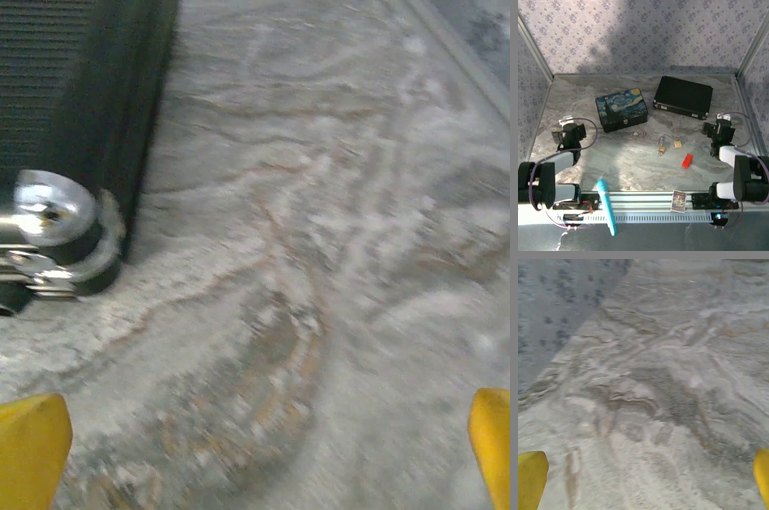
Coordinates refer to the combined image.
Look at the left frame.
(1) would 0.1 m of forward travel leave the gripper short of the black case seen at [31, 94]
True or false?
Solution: false
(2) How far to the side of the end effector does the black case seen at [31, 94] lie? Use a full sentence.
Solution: To line the gripper up with the black case seen at [31, 94], it needs to move 7.4 cm left.
